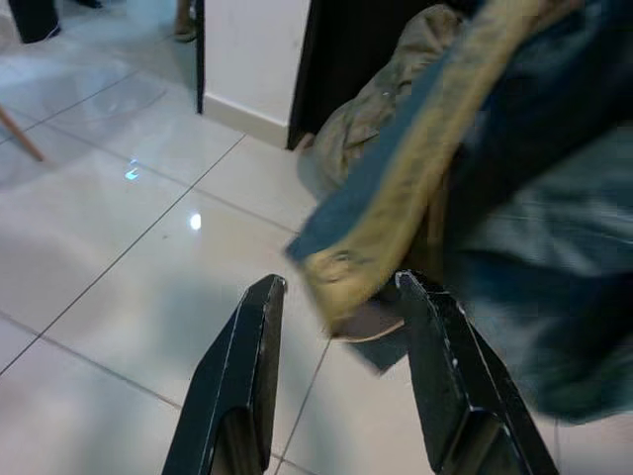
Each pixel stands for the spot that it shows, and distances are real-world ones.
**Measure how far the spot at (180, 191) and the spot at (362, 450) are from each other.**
Roughly 32.4 inches.

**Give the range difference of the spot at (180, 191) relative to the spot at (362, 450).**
Roughly 12.8 inches.

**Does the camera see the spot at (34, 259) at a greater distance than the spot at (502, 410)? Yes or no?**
Yes.

